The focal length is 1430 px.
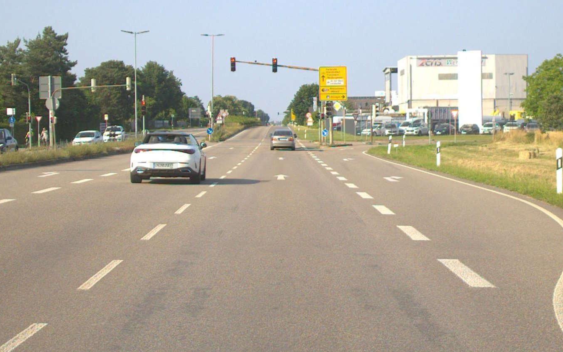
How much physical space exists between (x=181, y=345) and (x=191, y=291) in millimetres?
3165

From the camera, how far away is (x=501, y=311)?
1184cm

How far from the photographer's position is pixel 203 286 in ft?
44.9

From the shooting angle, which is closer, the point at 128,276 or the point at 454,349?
the point at 454,349

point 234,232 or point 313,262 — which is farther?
point 234,232

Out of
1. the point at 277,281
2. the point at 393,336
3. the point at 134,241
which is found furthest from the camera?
the point at 134,241

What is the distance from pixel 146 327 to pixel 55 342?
3.40ft

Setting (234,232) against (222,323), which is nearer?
(222,323)

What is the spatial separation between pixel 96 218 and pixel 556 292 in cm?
1114

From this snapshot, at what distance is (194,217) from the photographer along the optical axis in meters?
23.8

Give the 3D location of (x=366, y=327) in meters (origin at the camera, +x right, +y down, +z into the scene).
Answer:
(0.65, 1.15, 11.01)

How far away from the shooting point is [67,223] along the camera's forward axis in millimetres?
21896

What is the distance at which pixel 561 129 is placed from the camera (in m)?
79.4

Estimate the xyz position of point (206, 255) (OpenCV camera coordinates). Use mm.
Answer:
(-883, 934, 16957)

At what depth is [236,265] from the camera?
15743mm

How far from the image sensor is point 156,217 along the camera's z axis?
77.4 feet

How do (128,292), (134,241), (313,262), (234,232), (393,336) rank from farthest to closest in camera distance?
1. (234,232)
2. (134,241)
3. (313,262)
4. (128,292)
5. (393,336)

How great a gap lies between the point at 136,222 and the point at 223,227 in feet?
4.87

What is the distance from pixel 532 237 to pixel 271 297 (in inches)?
336

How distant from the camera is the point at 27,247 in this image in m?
17.6

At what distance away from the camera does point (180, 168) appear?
36942mm

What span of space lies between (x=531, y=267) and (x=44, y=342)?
7.56 metres

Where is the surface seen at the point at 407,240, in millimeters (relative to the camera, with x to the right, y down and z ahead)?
(1716, 873, 19571)
